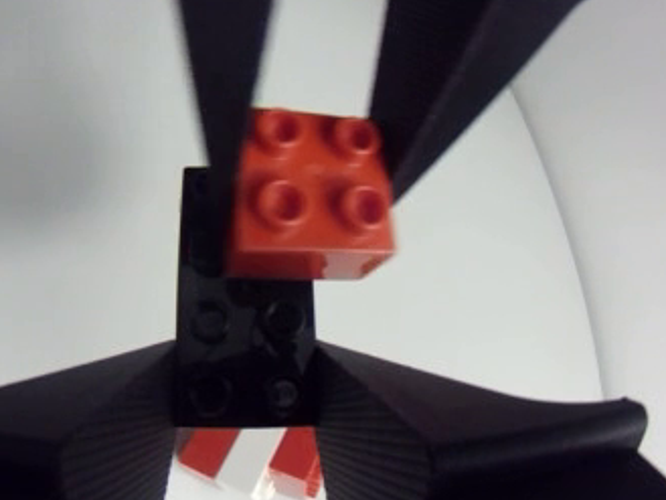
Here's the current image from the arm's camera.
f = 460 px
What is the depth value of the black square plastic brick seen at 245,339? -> ~10.3 centimetres
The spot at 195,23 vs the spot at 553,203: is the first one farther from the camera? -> no
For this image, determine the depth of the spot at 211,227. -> ~10.9 centimetres
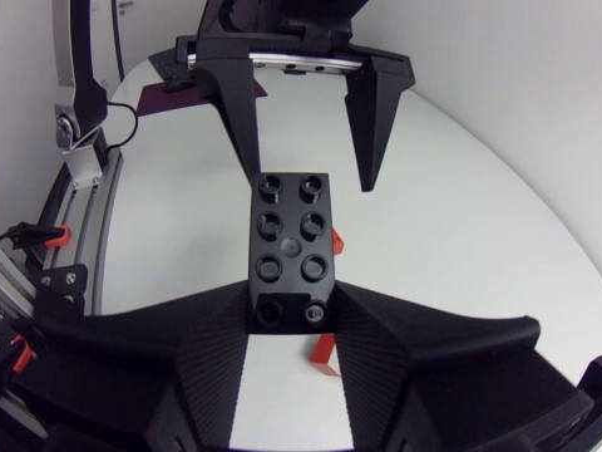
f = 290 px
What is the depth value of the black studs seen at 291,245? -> ~10.9 centimetres
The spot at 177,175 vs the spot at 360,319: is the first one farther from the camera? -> yes
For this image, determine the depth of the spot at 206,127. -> ~55.4 centimetres
